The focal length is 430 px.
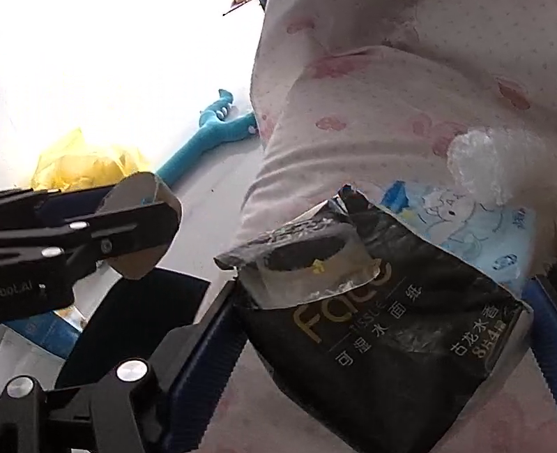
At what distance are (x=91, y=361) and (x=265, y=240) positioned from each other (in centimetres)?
43.5

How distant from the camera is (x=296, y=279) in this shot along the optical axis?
0.364 ft

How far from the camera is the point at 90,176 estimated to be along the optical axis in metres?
0.967

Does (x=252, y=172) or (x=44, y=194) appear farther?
(x=252, y=172)

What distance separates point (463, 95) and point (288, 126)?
0.451 ft

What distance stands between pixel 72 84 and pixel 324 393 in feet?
4.268

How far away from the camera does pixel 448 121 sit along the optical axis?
0.264m

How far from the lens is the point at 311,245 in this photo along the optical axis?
4.52 inches

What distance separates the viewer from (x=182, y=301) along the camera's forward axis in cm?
48.9

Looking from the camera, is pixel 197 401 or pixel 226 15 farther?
pixel 226 15

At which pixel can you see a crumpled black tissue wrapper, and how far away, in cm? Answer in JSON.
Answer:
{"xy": [386, 332], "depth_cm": 9.7}

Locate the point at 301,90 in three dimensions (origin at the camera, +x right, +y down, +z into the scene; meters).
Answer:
(0.018, -0.119, 0.366)

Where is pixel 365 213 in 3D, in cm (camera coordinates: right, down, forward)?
(2.4, -0.3, 11.7)

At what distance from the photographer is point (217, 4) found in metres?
1.898

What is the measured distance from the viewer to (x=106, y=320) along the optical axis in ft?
1.564

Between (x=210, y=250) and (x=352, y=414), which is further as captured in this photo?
(x=210, y=250)

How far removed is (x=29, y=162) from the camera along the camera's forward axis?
1016mm

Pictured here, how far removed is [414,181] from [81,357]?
1.376ft

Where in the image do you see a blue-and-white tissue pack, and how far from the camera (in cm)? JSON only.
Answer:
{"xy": [456, 220], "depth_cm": 18.3}
